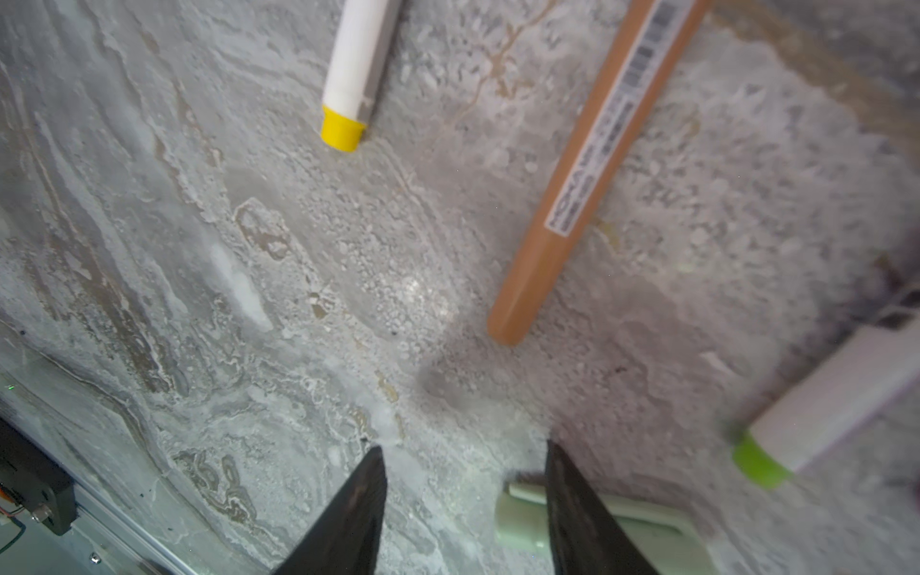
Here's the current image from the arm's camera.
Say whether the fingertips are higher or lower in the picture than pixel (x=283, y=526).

The fingertips are higher in the picture.

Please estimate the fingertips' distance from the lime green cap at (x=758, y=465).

The gap is 7.1 cm.

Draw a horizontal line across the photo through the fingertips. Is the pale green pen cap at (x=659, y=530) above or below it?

The pale green pen cap at (x=659, y=530) appears below the fingertips in the photo.

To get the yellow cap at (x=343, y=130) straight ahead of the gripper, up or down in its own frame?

The gripper should go up.

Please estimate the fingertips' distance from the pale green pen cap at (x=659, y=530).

The gap is 5.5 cm.

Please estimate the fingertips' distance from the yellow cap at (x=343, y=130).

The gap is 9.0 cm.

